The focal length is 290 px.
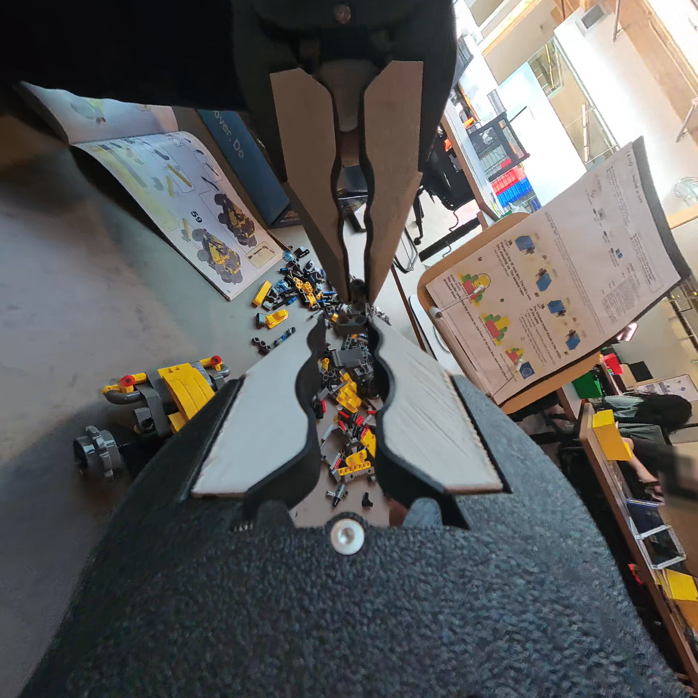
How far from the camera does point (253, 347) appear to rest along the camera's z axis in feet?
1.045

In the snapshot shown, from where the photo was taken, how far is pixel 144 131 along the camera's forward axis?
0.308 m

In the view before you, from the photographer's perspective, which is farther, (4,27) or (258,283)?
(258,283)

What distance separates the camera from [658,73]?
4.248m

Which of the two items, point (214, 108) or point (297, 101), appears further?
point (214, 108)

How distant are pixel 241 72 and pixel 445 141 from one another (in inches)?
95.61

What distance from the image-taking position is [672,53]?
4090mm

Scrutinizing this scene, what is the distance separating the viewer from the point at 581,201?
0.501 m

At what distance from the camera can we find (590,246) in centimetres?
51.4

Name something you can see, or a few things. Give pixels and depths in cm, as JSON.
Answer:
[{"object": "board", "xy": [548, 294], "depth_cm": 52.3}, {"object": "open instruction booklet", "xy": [181, 211], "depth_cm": 30.6}]

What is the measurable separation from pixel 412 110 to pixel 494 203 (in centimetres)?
220.8

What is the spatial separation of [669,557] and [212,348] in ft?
7.238

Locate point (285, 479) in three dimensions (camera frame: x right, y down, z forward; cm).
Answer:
(-1.4, 3.0, 6.6)

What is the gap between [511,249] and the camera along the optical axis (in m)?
0.503

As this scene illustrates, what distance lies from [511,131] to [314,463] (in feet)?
10.243

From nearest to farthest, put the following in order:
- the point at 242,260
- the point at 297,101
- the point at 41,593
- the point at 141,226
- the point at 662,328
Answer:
the point at 297,101, the point at 41,593, the point at 141,226, the point at 242,260, the point at 662,328

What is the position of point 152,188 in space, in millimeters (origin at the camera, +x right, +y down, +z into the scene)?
(-193, -158, 287)

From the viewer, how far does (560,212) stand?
493 millimetres
